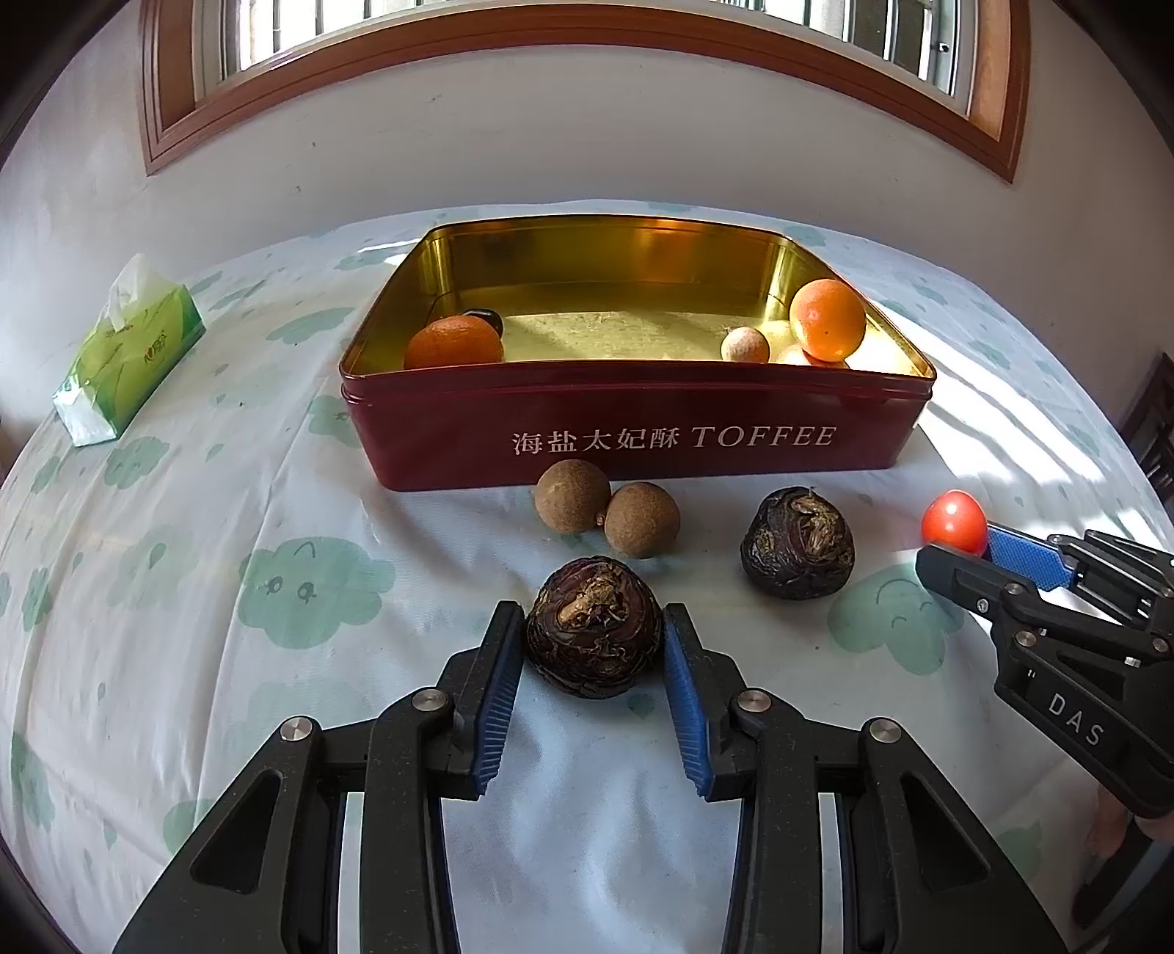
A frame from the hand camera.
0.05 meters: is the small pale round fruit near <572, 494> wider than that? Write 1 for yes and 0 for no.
0
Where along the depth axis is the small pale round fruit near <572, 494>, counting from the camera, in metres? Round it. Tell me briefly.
About 0.14 meters.
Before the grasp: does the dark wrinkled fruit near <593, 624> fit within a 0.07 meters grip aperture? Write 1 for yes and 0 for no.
1
